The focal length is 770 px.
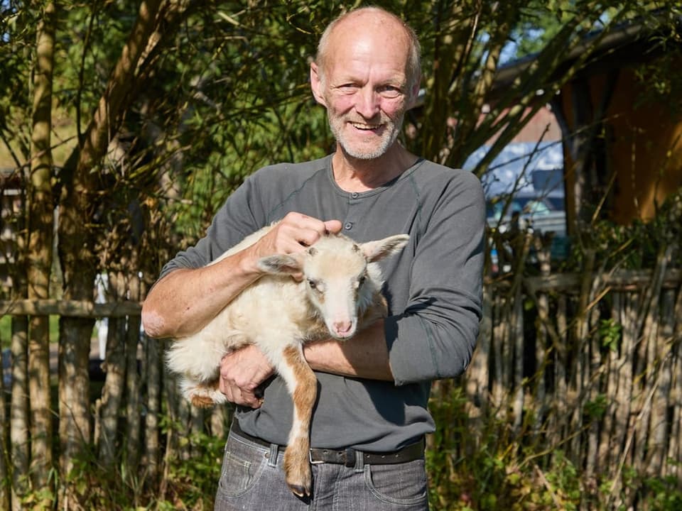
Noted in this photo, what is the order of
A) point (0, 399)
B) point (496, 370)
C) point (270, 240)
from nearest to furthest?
1. point (270, 240)
2. point (0, 399)
3. point (496, 370)

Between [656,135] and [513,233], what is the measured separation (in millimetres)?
5029

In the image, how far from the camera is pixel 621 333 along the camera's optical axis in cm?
630

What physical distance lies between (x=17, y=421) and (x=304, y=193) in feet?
11.3

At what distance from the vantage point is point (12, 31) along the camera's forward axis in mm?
4301

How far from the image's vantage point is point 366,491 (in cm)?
250

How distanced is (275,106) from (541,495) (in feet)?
11.7

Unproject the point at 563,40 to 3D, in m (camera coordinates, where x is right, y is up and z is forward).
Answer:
(1.69, 1.64, 5.89)

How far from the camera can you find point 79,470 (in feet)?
17.2

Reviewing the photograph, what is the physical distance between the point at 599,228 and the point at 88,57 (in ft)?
25.7

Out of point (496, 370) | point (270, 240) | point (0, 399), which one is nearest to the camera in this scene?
point (270, 240)

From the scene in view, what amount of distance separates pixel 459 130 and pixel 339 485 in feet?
12.4

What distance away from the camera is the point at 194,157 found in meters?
5.96

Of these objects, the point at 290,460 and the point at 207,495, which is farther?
the point at 207,495

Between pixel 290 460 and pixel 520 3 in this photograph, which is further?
pixel 520 3

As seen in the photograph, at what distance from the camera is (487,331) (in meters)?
5.93

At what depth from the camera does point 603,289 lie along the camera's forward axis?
6168mm

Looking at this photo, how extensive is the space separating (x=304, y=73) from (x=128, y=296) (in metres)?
2.13

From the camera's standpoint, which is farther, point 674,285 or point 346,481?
point 674,285

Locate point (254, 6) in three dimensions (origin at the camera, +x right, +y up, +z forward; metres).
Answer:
(-0.58, 1.67, 5.19)

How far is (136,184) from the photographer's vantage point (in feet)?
16.9

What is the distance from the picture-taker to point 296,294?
288 centimetres

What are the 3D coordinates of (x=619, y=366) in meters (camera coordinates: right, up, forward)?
(2.26, -0.90, 6.27)
